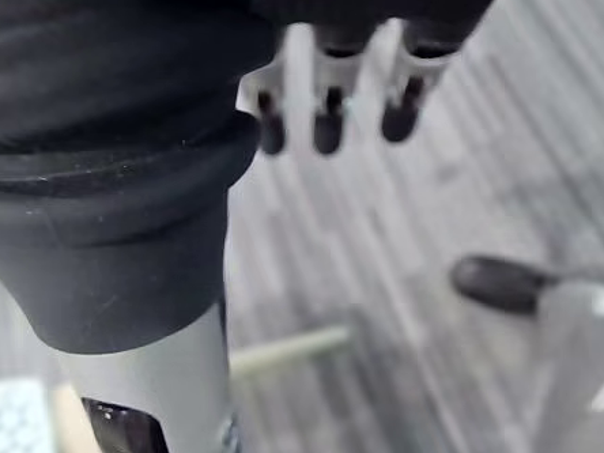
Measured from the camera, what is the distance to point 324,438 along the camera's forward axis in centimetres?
63.7

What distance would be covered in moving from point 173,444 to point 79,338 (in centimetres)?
5.7

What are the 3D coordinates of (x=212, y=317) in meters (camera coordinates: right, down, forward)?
(-0.016, 0.017, 0.078)

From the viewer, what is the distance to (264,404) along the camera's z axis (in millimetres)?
696

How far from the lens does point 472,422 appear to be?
0.54 meters

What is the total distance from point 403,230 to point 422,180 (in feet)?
0.27

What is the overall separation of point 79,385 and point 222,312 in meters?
0.03

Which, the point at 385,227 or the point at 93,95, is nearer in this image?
the point at 93,95

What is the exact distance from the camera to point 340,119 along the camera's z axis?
143 mm

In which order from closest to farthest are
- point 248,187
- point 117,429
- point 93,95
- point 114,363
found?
1. point 93,95
2. point 114,363
3. point 117,429
4. point 248,187

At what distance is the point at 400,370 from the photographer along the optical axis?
59.5 cm

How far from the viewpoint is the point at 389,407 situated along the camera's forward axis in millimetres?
596

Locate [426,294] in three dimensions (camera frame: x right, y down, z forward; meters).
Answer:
(0.180, 0.098, 0.590)

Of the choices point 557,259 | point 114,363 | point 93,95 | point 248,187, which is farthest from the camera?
point 248,187

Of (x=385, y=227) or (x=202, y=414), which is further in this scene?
(x=385, y=227)

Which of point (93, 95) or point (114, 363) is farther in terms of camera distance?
point (114, 363)

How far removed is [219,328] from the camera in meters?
0.09

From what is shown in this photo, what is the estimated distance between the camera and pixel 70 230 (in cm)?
5.0

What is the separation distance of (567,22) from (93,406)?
2.324 feet

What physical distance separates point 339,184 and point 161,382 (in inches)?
23.74

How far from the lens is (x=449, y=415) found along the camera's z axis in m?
0.56

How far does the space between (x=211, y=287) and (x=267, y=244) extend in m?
0.67

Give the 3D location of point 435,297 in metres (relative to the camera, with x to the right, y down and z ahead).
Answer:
(0.192, 0.101, 0.584)
